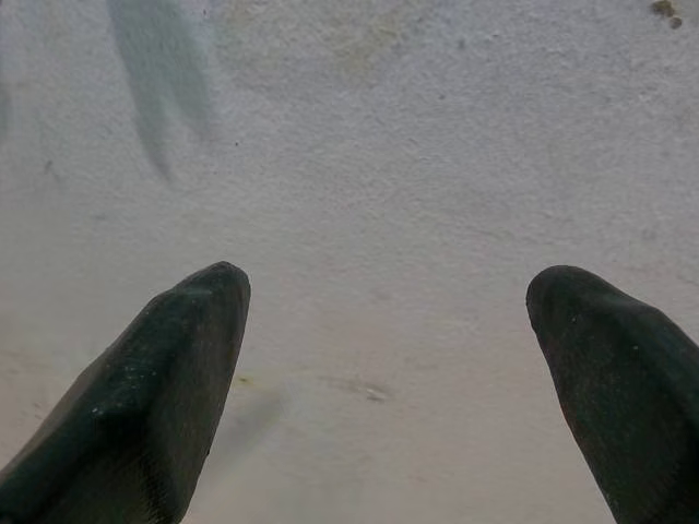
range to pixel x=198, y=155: 18.7 centimeters
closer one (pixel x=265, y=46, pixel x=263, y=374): pixel x=265, y=46
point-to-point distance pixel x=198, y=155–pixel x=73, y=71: 6.0 centimeters
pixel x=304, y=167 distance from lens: 17.6 centimeters
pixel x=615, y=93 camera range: 13.2 centimeters
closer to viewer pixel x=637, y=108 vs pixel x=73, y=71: pixel x=637, y=108
